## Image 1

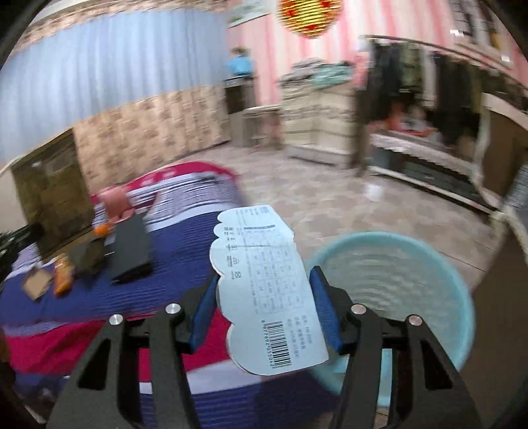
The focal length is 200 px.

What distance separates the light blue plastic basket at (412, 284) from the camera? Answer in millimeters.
Approx. 263 millimeters
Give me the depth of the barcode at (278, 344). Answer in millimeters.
Approx. 84 millimeters
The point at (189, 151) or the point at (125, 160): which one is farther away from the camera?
The point at (189, 151)
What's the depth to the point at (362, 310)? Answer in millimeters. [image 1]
Approx. 70 millimeters
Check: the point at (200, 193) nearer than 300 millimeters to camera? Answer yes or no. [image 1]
No
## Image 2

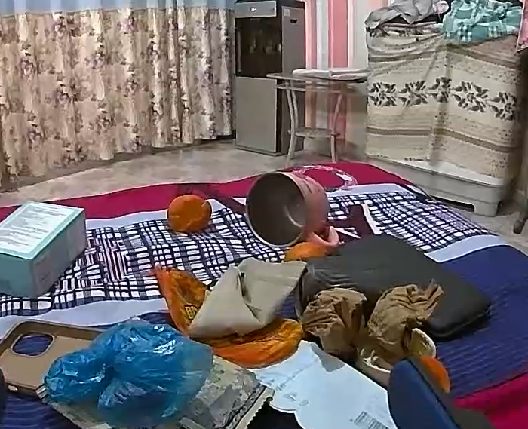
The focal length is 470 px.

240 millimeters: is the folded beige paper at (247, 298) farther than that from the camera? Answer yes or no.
Yes
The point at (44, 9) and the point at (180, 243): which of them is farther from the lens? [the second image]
The point at (44, 9)
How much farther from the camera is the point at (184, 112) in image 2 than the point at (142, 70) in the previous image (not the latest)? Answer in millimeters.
1366 millimeters
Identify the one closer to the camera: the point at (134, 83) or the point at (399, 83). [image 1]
The point at (399, 83)
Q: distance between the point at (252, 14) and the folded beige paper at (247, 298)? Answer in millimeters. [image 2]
Approx. 2823 millimeters
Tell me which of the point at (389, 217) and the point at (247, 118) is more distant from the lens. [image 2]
The point at (247, 118)
